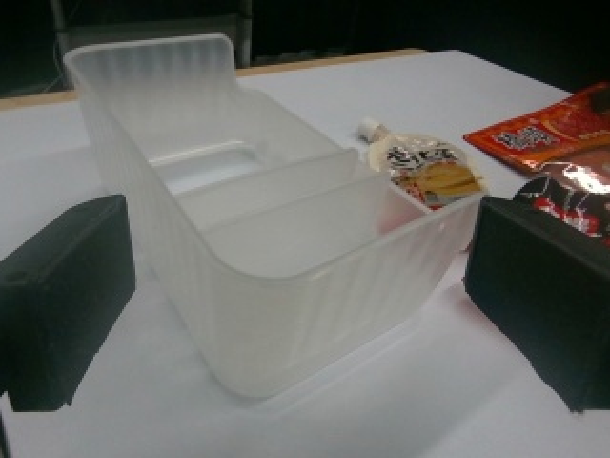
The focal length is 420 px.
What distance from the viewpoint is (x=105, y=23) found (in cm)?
168.1

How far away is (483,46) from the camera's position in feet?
3.812

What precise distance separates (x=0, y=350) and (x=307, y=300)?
9.2cm

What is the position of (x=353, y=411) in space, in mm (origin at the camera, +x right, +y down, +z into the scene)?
(22, 84, 192)

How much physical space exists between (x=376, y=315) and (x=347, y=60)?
1.804 feet

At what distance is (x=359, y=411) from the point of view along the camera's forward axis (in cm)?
19.2

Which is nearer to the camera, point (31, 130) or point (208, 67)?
point (208, 67)

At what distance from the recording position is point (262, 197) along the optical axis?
9.05 inches

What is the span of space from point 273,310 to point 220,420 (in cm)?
7.8

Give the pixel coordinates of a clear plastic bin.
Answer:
[252, 220]

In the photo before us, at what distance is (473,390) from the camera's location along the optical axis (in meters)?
0.210

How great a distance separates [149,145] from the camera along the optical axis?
314 millimetres

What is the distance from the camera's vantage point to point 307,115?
0.435m

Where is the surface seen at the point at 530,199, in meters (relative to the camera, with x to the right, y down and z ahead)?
(0.169, -0.022, 0.322)

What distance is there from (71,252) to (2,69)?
2.226 m

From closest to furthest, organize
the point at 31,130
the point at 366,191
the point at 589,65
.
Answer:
the point at 366,191 → the point at 31,130 → the point at 589,65

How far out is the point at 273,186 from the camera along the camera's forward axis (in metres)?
0.230

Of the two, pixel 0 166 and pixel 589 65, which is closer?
pixel 0 166
